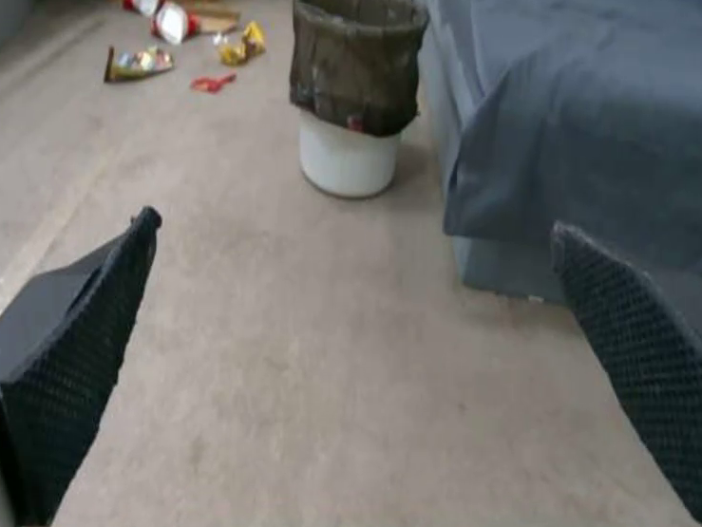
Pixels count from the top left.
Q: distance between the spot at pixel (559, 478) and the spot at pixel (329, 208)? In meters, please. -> The distance from the spot at pixel (559, 478) to the spot at pixel (329, 208) is 0.510 m.
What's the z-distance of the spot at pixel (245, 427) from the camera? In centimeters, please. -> Measured from the camera, the spot at pixel (245, 427) is 54.6 cm away.
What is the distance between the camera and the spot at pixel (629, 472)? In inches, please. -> Seen from the camera, the spot at pixel (629, 472) lies at a depth of 22.2 in.
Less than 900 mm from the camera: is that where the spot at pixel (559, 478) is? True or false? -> true
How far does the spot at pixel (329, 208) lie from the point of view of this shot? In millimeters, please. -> The distance between the lens and the spot at pixel (329, 208) is 883 mm.
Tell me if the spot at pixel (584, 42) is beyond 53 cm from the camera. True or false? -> true
